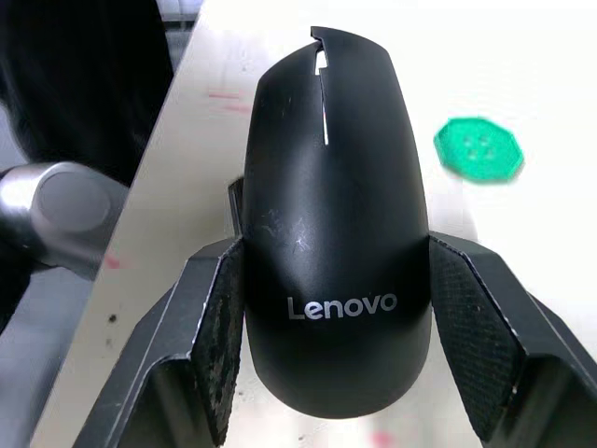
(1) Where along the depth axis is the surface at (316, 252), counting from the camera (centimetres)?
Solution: 8.6
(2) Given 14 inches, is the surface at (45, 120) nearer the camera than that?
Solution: No
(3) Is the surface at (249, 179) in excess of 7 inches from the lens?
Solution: No
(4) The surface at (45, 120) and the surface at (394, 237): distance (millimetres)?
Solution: 613
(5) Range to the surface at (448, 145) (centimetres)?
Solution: 20.2
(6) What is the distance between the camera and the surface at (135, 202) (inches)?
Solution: 7.0
